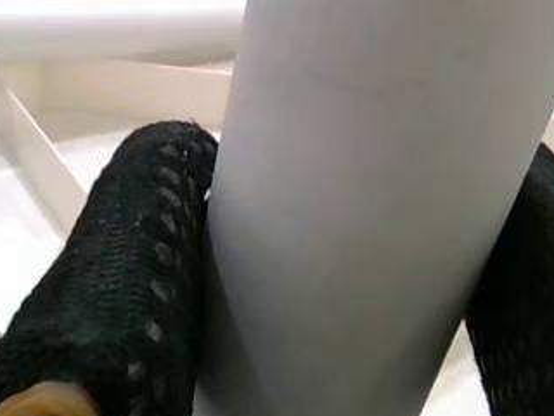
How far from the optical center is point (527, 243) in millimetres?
73

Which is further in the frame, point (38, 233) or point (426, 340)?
point (38, 233)

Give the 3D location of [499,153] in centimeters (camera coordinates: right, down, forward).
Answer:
(2.1, -0.5, 6.5)

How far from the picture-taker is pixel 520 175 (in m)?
0.070

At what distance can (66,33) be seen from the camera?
0.966 ft

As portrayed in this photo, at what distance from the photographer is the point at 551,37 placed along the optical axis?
0.061 m

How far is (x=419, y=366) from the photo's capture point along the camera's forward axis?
0.081 meters

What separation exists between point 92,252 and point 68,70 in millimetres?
271

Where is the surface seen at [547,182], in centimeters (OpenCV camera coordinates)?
(2.9, -0.3, 7.6)

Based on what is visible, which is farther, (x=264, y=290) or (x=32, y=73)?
(x=32, y=73)

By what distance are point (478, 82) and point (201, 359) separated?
45 millimetres

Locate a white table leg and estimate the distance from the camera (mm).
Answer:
[405,68], 59 mm

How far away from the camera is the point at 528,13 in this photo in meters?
0.058

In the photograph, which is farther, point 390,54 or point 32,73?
point 32,73

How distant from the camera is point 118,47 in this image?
31.0 centimetres

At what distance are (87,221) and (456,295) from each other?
0.129ft

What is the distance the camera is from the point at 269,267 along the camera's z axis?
0.072 meters
